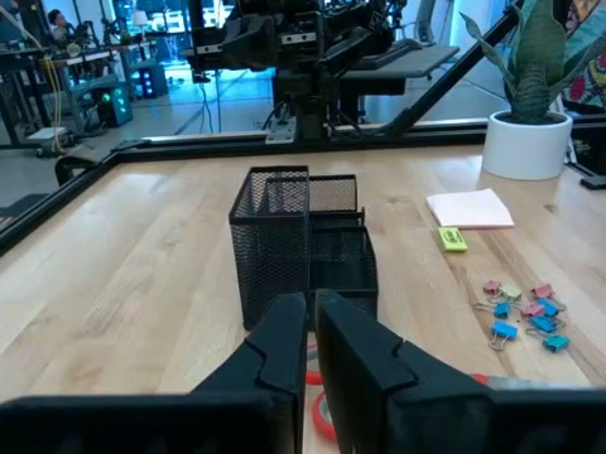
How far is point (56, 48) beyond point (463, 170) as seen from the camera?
131.4 inches

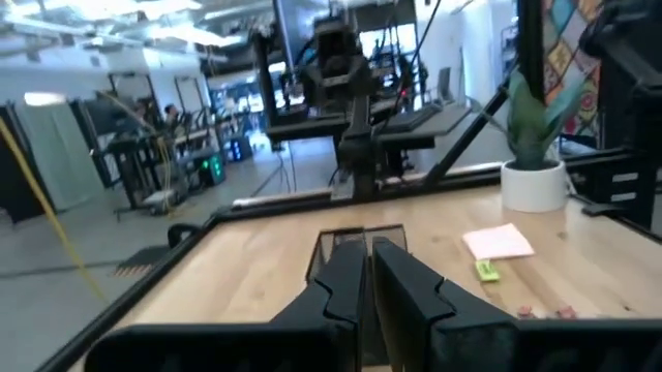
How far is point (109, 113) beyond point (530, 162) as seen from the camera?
166.3 inches

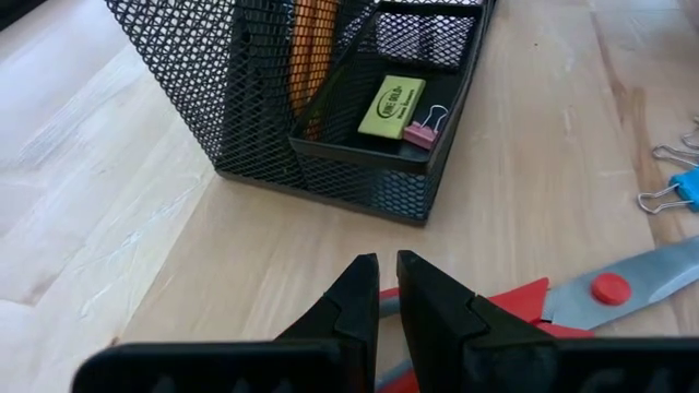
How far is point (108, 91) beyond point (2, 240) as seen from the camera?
2.7 inches

